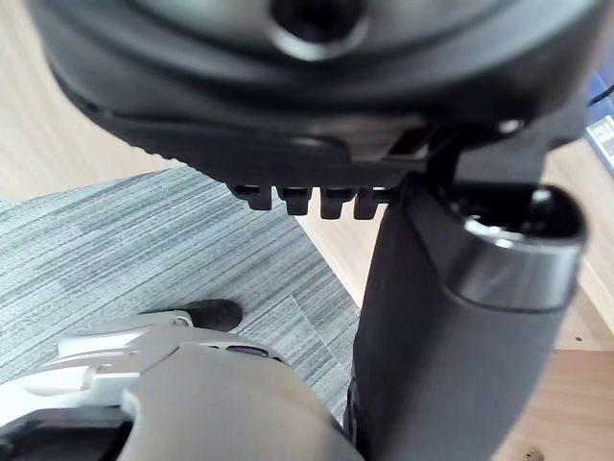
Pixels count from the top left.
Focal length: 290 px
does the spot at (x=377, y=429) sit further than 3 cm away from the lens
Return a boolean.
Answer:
true
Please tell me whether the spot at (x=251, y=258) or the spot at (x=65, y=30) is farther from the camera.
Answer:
the spot at (x=251, y=258)
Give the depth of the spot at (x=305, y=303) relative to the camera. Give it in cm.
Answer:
about 62.4 cm
